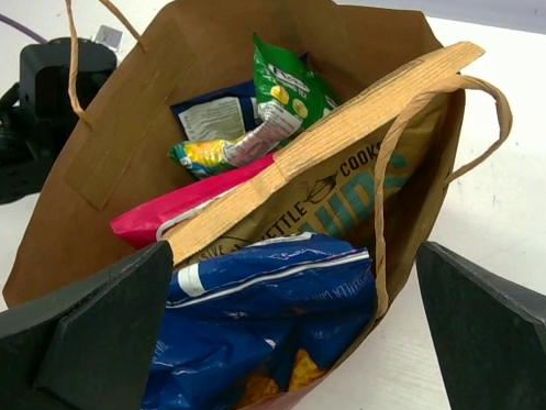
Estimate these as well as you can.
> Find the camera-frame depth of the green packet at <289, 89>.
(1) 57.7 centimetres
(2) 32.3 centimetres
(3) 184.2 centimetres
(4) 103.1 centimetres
(2)
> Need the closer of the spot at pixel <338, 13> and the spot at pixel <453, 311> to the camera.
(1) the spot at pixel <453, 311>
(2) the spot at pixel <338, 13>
(1)
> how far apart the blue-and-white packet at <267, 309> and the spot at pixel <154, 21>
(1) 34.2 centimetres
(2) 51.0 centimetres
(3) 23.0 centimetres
(3)
